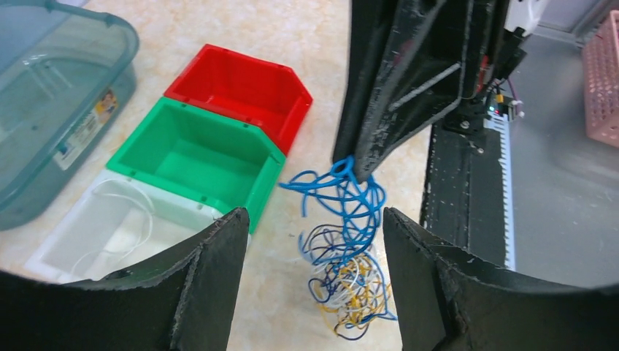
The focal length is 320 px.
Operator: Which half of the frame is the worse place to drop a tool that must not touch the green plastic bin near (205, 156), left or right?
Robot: left
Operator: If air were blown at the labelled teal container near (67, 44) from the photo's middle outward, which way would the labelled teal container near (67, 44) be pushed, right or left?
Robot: left
